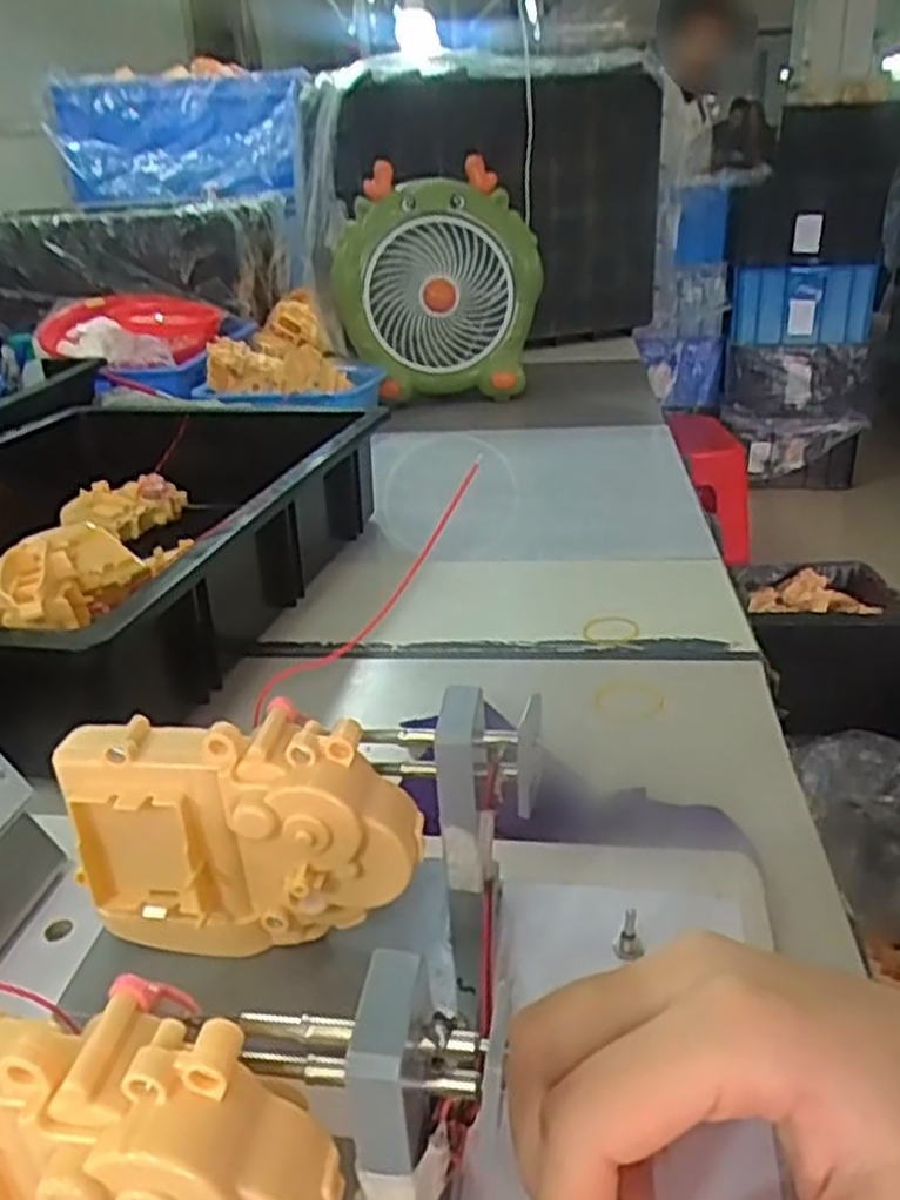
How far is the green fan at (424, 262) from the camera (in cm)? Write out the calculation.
Endpoints: (471, 153), (471, 390)
True span ~ 30.9 cm
Span in pixels = 390 - 153 = 237 px
Focal length ~ 940 px
Distance = focal length * true span / span in pixels = 940 * 30.9 / 237 = 122.6 cm
